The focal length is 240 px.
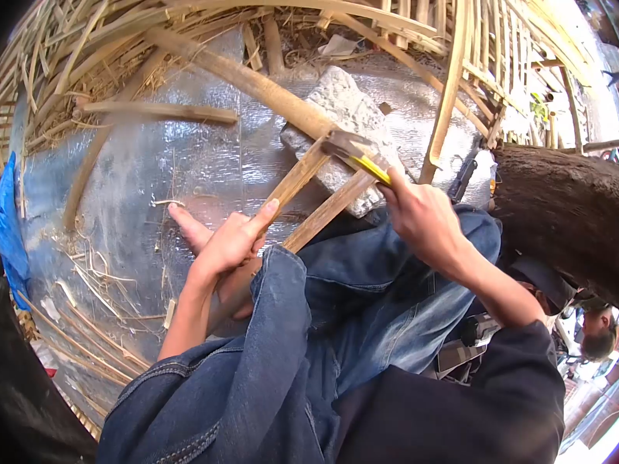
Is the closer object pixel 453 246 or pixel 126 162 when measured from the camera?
pixel 453 246

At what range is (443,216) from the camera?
0.790 ft

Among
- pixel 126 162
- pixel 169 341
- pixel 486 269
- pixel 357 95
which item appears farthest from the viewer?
pixel 126 162

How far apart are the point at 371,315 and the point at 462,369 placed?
16.03 inches

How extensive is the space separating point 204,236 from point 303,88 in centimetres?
31.9

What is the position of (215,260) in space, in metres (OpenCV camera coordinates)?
(-0.116, 0.035, 0.276)

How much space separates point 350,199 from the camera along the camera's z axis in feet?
1.08

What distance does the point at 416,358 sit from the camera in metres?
0.36

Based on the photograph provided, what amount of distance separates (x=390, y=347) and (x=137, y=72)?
75.4cm

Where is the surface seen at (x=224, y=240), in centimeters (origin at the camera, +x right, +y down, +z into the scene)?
(-10.7, 1.1, 28.6)

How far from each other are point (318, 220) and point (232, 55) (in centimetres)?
37.5

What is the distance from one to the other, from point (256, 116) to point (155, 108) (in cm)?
20.7

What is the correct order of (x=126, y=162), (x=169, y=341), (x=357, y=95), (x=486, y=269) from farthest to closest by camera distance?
(x=126, y=162), (x=357, y=95), (x=169, y=341), (x=486, y=269)

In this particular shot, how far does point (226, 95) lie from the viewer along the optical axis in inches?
14.57

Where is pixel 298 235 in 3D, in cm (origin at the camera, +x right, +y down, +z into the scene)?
(-1.5, 0.5, 33.4)

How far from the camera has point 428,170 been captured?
399mm

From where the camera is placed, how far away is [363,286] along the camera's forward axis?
34.7 centimetres

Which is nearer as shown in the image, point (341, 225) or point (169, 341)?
point (169, 341)

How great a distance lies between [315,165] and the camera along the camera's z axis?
32.1cm

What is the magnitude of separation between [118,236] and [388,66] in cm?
69.1

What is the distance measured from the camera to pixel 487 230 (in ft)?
1.03

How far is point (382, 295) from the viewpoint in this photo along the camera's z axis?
352mm

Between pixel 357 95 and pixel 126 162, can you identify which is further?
pixel 126 162
